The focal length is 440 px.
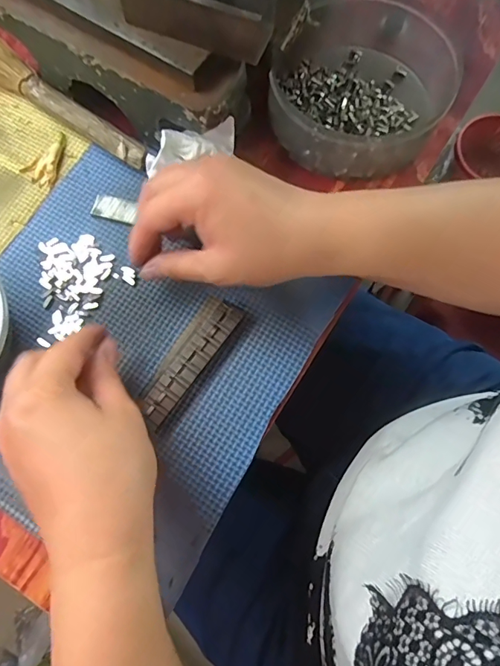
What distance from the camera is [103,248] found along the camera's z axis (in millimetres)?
323

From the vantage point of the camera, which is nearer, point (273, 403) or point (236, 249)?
point (236, 249)

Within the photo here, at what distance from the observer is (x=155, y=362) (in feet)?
0.98

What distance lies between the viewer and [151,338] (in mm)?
306

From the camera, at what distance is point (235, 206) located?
0.24m

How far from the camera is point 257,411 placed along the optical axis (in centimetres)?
29.2

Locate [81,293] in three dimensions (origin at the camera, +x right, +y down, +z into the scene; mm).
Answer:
(-122, -28, 310)

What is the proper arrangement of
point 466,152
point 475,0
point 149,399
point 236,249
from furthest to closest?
point 466,152, point 475,0, point 149,399, point 236,249

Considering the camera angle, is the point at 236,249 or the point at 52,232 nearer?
the point at 236,249

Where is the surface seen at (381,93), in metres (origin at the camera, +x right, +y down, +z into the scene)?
(0.107, -0.197, 0.380)

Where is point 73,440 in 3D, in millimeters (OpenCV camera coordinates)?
(-83, 51, 199)

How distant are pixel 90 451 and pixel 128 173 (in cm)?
23.0

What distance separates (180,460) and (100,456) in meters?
0.09

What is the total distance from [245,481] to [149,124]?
34.5 cm

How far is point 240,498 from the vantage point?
437 millimetres

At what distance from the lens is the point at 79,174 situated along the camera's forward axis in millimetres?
343

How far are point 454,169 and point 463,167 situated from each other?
36 mm

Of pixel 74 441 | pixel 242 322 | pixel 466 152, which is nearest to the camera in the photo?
pixel 74 441

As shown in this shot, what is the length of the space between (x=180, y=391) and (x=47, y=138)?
0.24 m

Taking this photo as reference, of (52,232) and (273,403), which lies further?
(52,232)

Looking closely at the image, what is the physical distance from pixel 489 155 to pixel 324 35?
40.87 inches

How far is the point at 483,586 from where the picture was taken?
17.0cm

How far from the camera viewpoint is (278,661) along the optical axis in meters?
0.36
